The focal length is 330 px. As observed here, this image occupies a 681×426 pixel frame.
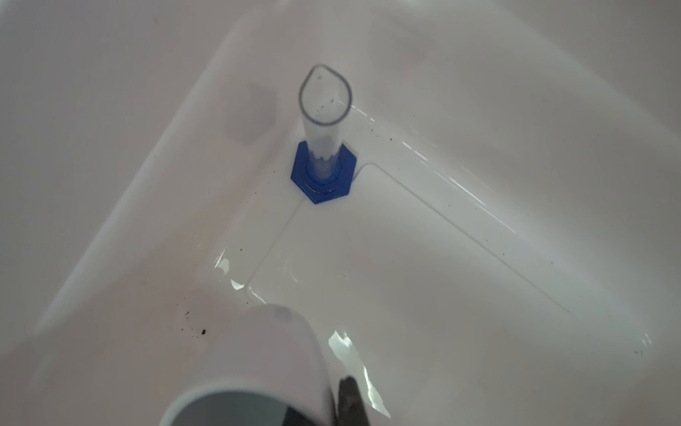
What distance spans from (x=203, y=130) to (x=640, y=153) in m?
0.15

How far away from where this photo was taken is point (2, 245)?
6.8 centimetres

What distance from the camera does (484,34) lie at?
4.36 inches

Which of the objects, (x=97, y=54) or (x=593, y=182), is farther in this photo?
(x=593, y=182)

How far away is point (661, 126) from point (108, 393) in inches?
8.94

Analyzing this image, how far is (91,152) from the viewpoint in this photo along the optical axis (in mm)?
75

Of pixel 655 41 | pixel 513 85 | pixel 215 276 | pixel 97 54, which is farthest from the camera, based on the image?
pixel 215 276

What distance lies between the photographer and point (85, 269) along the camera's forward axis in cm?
10.0

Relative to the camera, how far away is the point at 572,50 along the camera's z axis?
0.10m

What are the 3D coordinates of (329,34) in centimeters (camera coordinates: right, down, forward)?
(-0.5, -7.2, 14.3)

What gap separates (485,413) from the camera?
0.23 m

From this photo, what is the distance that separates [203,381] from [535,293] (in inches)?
8.72

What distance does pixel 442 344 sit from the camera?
0.23 metres

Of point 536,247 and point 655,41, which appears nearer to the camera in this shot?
point 655,41

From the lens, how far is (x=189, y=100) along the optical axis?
0.315 ft

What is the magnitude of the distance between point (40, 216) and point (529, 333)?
0.26 meters

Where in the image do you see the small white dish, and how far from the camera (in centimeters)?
[250, 374], 7.9 centimeters

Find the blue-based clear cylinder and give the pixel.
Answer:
(324, 137)

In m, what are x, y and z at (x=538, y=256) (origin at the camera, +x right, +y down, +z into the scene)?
(0.129, 0.026, 0.228)
